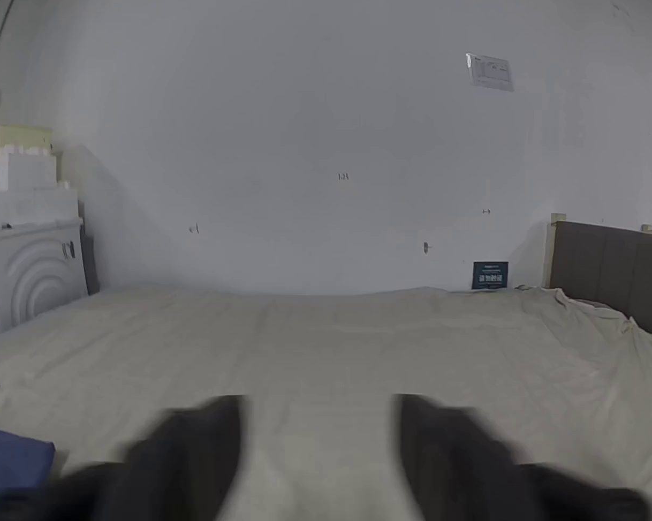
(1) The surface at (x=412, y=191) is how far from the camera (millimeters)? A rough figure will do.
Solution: 1154
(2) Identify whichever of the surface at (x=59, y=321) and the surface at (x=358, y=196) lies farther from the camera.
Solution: surface at (x=358, y=196)
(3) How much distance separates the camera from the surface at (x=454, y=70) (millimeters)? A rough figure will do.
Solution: 1051
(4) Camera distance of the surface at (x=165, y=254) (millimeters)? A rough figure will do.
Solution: 1244
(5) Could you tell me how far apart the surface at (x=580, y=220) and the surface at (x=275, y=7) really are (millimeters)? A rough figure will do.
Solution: 1718
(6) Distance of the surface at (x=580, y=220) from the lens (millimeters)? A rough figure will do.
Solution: 1122
